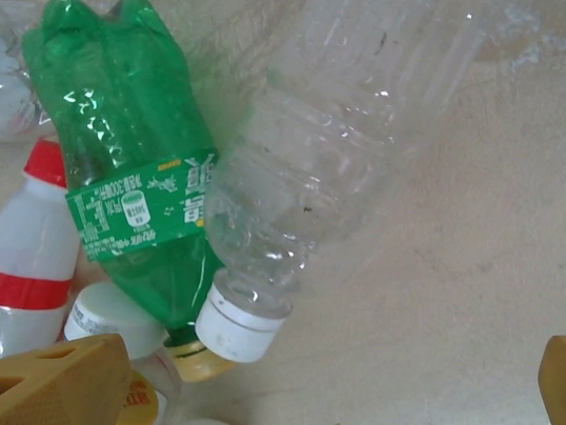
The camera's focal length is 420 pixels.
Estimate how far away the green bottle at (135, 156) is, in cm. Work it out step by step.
Real size ≈ 14.1 cm
Endpoints: (91, 9), (196, 354)
Apparent size = sqrt((196 - 91)^2 + (354 - 9)^2) = 361 px
Depth = focal length * real size / apparent size = 420 * 14.1 / 361 = 16.4 cm
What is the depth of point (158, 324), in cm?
18.1
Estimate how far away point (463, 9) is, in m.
0.12
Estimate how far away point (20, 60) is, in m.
0.19
